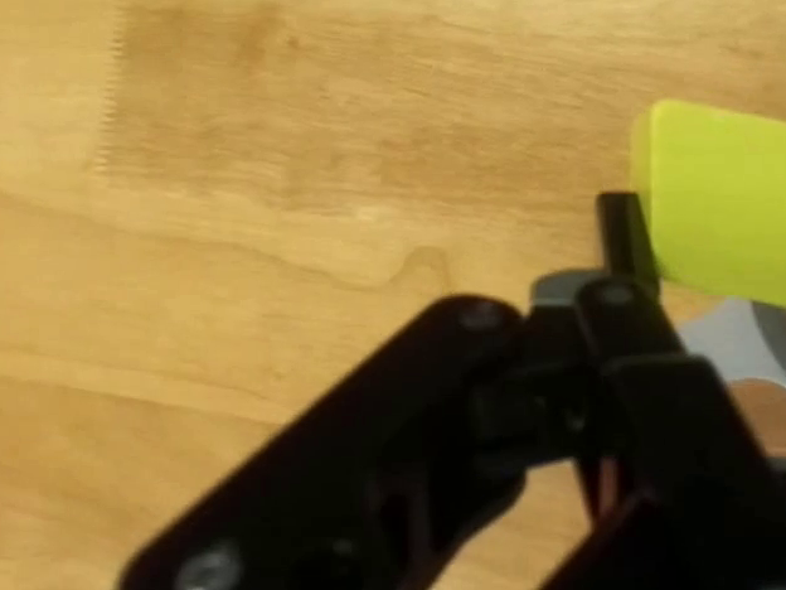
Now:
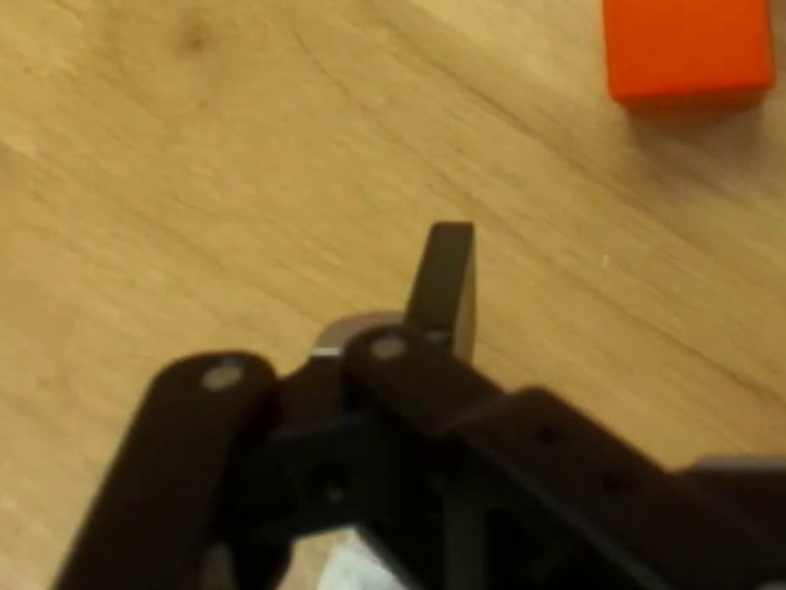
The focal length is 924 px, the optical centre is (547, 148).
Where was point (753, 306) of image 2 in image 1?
out of view
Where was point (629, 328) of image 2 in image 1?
out of view
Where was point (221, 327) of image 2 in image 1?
out of view
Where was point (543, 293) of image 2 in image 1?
out of view
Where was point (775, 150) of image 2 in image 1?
out of view
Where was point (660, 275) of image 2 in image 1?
out of view
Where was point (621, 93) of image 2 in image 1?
out of view
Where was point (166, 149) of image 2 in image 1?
out of view
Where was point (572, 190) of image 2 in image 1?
out of view
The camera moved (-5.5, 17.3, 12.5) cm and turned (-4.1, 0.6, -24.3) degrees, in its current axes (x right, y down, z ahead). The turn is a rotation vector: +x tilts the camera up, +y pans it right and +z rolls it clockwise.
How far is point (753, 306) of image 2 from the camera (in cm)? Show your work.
Match in image 1: out of view, so can't triangulate
Depth: about 18.3 cm
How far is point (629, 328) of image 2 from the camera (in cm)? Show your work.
Match in image 1: out of view, so can't triangulate
Depth: about 18.6 cm
